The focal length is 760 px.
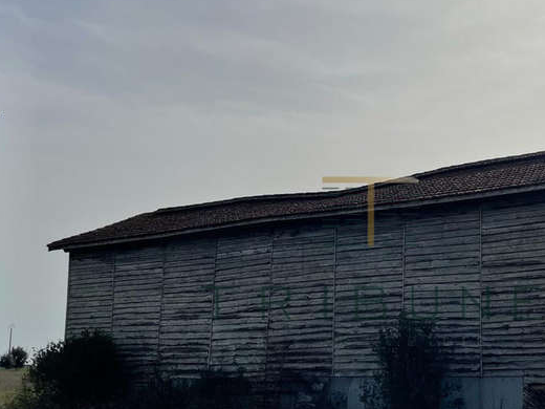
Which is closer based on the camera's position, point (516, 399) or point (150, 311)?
point (516, 399)

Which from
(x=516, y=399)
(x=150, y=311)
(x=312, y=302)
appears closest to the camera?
(x=516, y=399)

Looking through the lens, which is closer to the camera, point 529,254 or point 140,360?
point 529,254

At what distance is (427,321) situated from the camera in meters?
17.9

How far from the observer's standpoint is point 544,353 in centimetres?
1612

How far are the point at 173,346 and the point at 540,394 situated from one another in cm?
1110

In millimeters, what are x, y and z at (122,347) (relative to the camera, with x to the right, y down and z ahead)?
(-4583, 4432, 23921)

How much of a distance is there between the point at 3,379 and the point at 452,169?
3363cm

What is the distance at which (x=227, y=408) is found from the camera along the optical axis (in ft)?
65.8

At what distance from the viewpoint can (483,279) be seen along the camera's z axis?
56.8 feet

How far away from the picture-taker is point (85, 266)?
25.8 m

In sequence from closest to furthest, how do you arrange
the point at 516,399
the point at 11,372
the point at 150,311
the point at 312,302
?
the point at 516,399 < the point at 312,302 < the point at 150,311 < the point at 11,372

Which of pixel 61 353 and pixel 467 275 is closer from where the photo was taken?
pixel 467 275

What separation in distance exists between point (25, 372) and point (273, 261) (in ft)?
31.9

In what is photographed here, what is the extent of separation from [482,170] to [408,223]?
121 inches

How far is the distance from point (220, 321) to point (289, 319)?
95.3 inches

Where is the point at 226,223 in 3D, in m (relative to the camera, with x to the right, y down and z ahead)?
(-1.26, 0.57, 21.93)

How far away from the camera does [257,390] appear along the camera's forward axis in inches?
802

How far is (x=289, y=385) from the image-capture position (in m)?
19.9

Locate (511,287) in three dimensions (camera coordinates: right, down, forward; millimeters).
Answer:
(5481, 1903, 16854)

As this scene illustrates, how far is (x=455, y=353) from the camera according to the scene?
17.3 metres

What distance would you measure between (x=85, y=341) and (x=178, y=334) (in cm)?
301

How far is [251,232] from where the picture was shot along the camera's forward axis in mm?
21854
